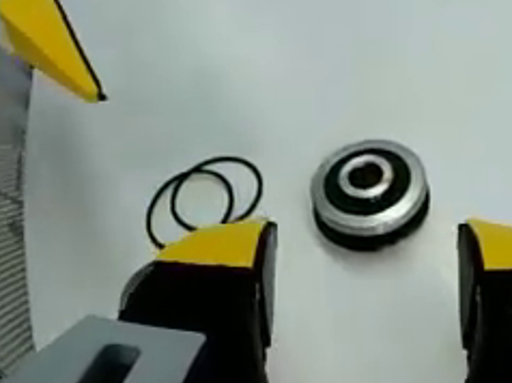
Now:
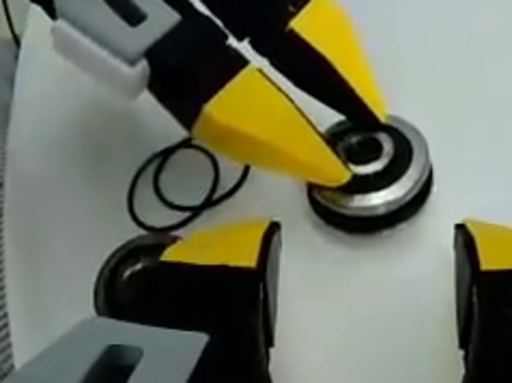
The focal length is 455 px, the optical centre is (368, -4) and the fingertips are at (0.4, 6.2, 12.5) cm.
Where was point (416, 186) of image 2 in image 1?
[414, 207]
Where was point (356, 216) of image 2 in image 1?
[357, 235]
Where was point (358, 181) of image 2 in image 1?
[359, 204]
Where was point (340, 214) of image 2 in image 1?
[342, 232]
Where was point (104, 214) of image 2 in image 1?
[124, 236]
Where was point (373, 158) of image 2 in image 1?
[374, 182]
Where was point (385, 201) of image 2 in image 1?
[385, 222]
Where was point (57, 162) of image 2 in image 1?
[75, 184]
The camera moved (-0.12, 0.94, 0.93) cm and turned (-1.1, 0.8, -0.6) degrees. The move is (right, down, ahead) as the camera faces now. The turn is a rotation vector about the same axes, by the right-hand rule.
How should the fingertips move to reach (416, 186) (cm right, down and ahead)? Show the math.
Same point in image 1: (414, 207)
Lens distortion: too large to triangulate
Estimated depth: about 13.5 cm
Right of the camera: about 1.5 cm
Down from the camera: about 6.0 cm
Offset = (right, down, depth) - fingertips = (1.5, 6.0, 13.5) - (0.4, 6.2, 12.5) = (1.1, -0.2, 1.0) cm
Between the fingers? maybe
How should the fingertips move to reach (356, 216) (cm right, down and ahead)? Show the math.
Same point in image 1: (357, 235)
Lens distortion: too large to triangulate
Estimated depth: about 13.1 cm
Right of the camera: about -0.4 cm
Down from the camera: about 6.9 cm
Offset = (right, down, depth) - fingertips = (-0.4, 6.9, 13.1) - (0.4, 6.2, 12.5) = (-0.8, 0.7, 0.6) cm
Between the fingers? maybe
